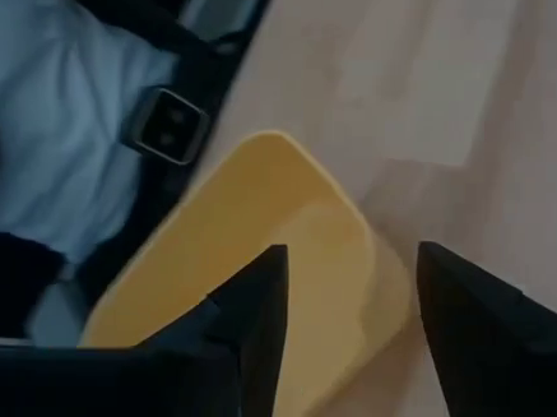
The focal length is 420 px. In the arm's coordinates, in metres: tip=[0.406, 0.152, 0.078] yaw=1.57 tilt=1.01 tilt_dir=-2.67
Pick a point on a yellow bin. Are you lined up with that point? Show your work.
Yellow bin: at (270, 200)
Spot straight below the gripper: (450, 314)
Gap right in the image ≈ -0.082 m
Gap up in the image ≈ 0.068 m
Image right, in the arm's axes = (cos(yaw), sin(yaw)) = (cos(1.57), sin(1.57)) = (0.001, 1.000)
Image up, in the arm's axes = (-sin(yaw), cos(yaw)) = (-1.000, 0.001)
Move = gap right × image right + gap up × image up = -0.082 × (0.001, 1.000) + 0.068 × (-1.000, 0.001) = (-0.068, -0.082) m
Target = tip + move = (0.406, 0.152) + (-0.068, -0.082) = (0.338, 0.070) m
Length of the move = √((-0.068)² + (-0.082)²) = 0.107 m
Lined up (within 0.02 m)? 0.107 ≥ 0.02, so no
